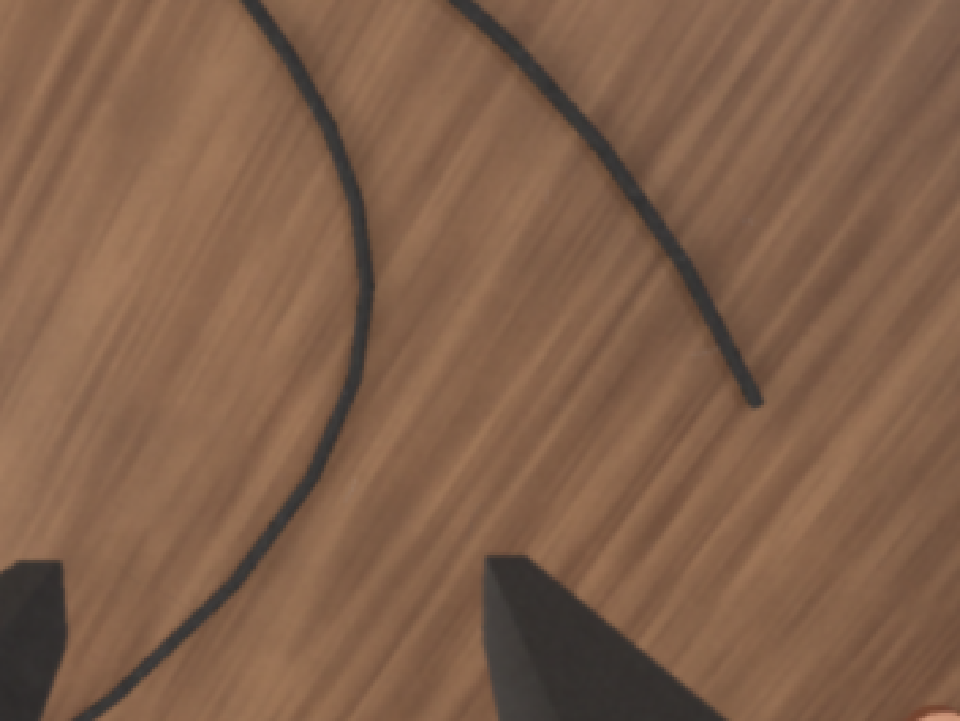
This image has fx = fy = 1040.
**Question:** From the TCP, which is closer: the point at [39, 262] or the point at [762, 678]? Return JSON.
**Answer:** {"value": "point at [39, 262]"}

